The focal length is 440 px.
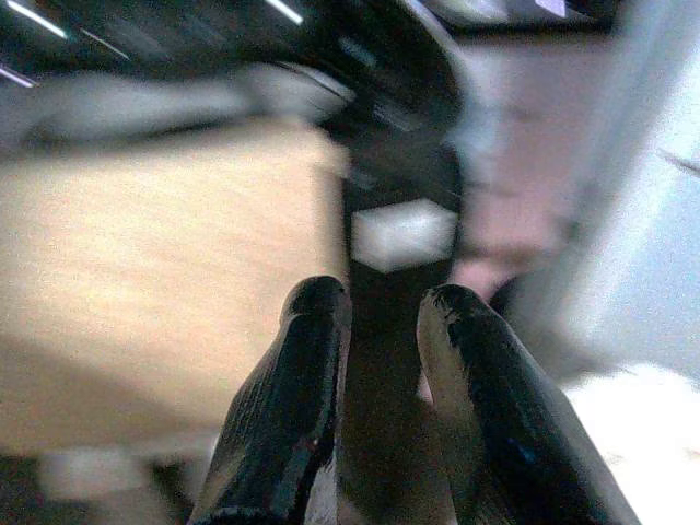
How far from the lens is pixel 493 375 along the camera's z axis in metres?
0.065

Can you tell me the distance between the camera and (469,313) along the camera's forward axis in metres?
0.080

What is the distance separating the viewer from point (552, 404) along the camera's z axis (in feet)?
0.206

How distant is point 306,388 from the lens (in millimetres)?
63

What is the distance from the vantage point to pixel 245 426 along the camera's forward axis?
0.197 ft

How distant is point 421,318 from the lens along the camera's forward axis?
0.104m

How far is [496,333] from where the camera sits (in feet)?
0.241
